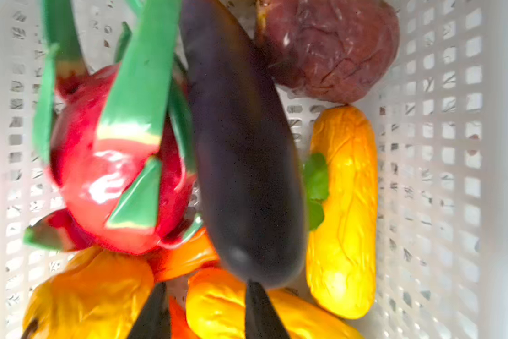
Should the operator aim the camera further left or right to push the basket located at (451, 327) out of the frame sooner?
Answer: left
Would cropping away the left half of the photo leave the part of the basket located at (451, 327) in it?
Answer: yes
